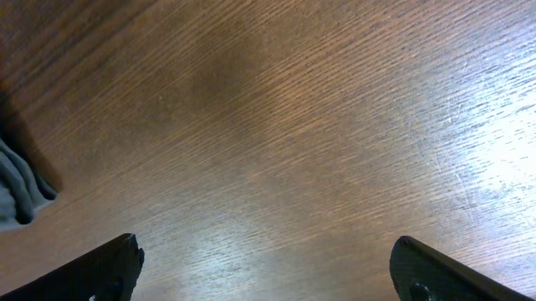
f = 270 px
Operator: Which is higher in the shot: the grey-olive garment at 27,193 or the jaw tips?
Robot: The grey-olive garment at 27,193 is higher in the shot.
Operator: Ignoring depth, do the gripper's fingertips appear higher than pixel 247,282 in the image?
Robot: Yes.
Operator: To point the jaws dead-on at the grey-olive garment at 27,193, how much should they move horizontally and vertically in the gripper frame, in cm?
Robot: Move 20.4 centimeters to the left and 5.8 centimeters down.
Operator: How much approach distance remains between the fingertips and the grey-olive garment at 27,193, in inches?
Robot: 4.7 inches from the fingertips.
